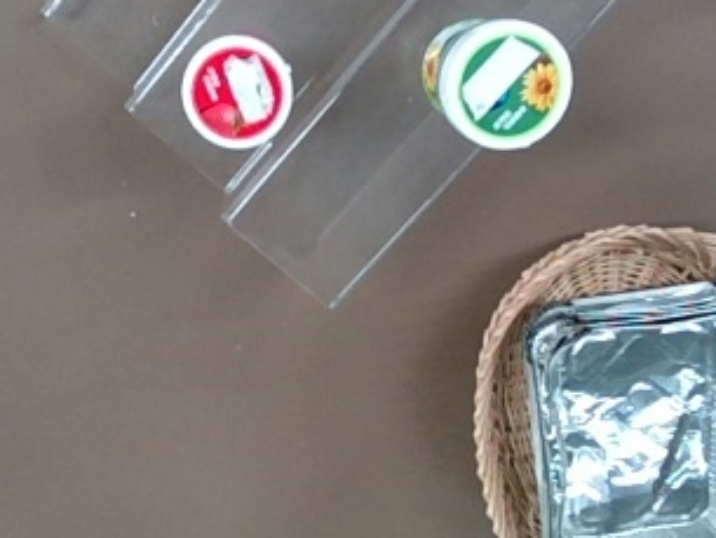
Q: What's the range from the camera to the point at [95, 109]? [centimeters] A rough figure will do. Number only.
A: 59
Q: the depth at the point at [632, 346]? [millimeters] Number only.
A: 607
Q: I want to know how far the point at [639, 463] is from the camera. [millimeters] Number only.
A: 632
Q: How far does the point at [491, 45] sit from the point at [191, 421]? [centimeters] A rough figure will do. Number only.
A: 37
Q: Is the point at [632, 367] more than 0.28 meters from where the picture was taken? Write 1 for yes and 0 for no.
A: 1
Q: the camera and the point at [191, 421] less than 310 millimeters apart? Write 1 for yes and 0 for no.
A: 0
